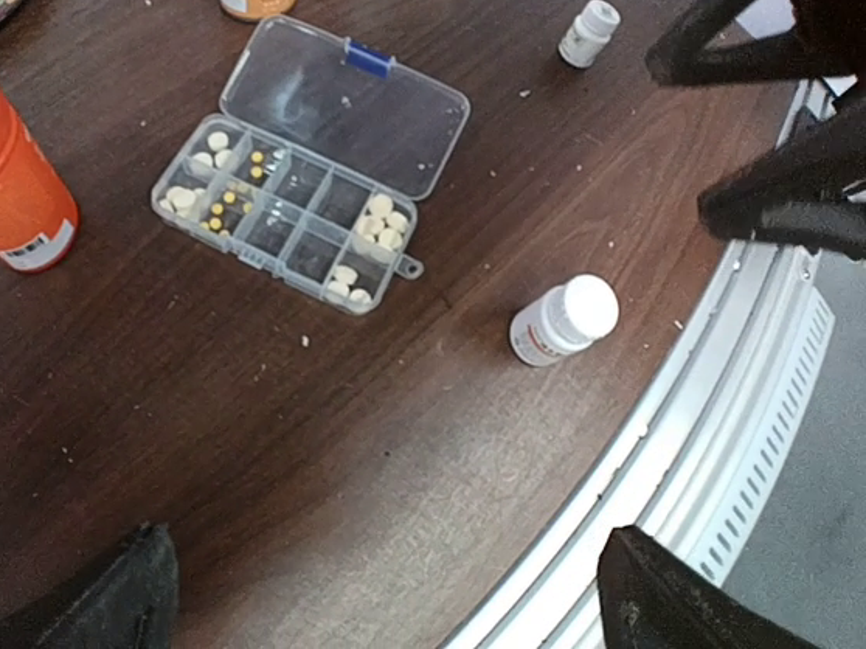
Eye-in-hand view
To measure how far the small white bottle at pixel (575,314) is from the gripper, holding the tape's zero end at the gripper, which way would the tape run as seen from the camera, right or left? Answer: right
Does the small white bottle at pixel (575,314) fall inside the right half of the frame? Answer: yes
